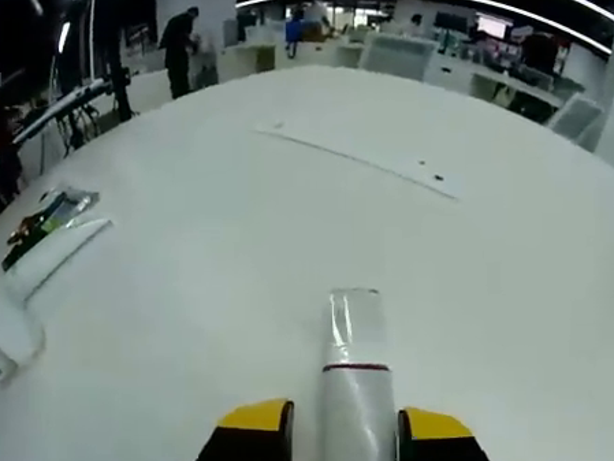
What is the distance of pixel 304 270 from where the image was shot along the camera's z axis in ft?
0.603

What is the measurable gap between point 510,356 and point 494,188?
7.99 inches

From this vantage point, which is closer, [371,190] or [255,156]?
[371,190]

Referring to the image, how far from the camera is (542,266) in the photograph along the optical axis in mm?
177

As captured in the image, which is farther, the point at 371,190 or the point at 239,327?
the point at 371,190

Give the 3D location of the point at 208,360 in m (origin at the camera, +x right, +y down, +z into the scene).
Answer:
(-0.054, 0.066, 0.137)

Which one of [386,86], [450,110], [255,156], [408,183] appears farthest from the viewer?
[386,86]

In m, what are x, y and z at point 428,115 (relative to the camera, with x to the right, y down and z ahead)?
(0.203, -0.208, 0.449)

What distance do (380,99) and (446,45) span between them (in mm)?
4712

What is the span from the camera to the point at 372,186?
0.849 feet

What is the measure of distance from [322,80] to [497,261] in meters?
0.655

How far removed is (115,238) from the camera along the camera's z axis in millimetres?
225

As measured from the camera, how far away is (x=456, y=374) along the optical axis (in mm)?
122

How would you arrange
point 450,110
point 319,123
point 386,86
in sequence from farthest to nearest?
point 386,86 > point 450,110 > point 319,123

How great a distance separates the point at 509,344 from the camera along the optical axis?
13.0 centimetres

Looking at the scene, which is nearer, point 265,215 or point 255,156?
point 265,215

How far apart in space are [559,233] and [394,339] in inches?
8.73

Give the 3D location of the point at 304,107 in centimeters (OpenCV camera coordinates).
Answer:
(-1.0, -21.1, 46.7)

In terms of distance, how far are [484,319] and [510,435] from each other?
74 millimetres

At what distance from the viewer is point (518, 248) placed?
193 mm

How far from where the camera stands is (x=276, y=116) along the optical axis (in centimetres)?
43.0

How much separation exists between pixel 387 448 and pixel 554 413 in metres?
0.111

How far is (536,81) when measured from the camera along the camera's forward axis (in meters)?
1.855
